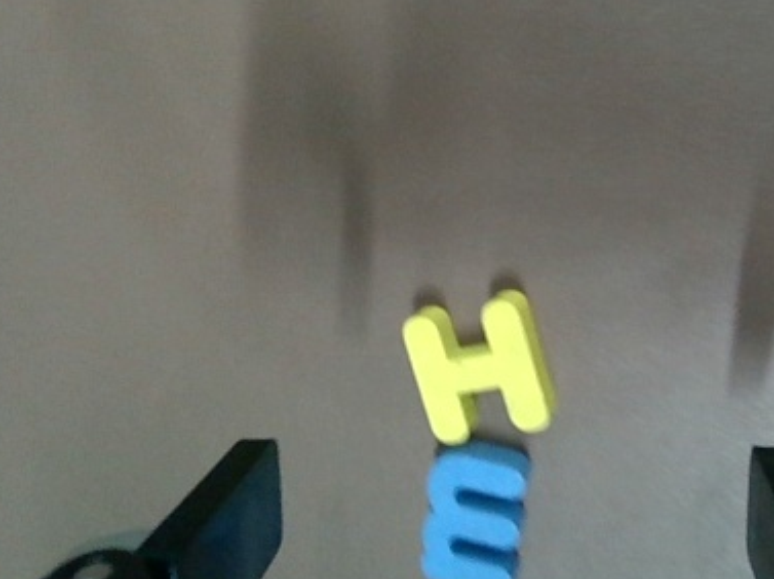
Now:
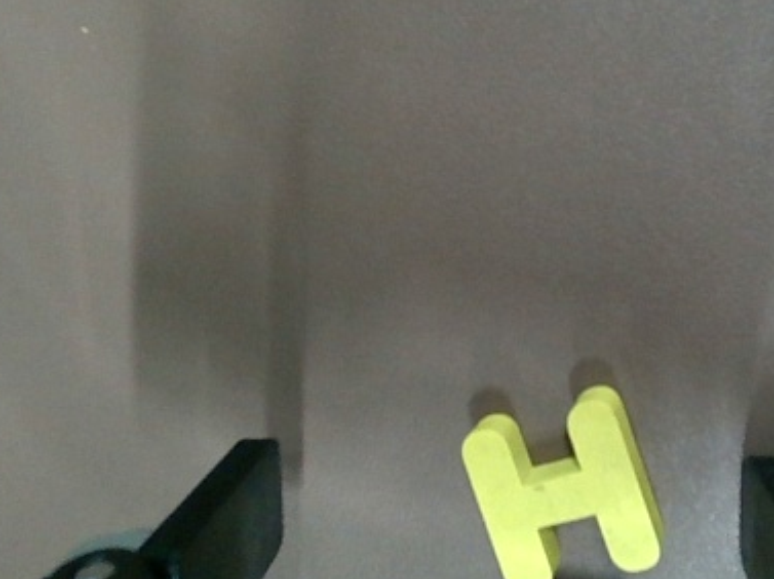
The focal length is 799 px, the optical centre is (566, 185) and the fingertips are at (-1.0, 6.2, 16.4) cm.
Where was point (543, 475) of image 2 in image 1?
[463, 354]
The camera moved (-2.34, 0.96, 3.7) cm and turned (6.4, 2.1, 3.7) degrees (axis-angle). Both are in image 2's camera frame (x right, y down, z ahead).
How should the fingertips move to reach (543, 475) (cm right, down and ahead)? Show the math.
In image 1: (463, 354)
Lens distortion: small
Without the rotation = (463, 354) rotated by (-6.4, -2.1, -3.7) degrees = (444, 459)
Shift in x = 444 − 543 = -99 px
Pixels from centre = 444 − 566 = -122 px
Depth = (focal length × move right − pixels from centre × move ahead) ÷ shift = (799 × (-2.34) − (-122) × 3.7) ÷ (-99) = (-1869.66 − (-451.4)) ÷ (-99) = -1418.26 ÷ (-99) = 14.3 cm
Right of the camera = (x − centre x) × depth ÷ focal length = (543 − 566) × 14.3 ÷ 799 = -0.4 cm
Down from the camera = (y − centre y) × depth ÷ focal length = (475 − 185) × 14.3 ÷ 799 = 5.2 cm
From the fingertips = (right, down, depth) − fingertips = (-0.4, 5.2, 14.3) − (-1.0, 6.2, 16.4) = (0.6, -1.0, -2.1) cm
Between the fingers? maybe
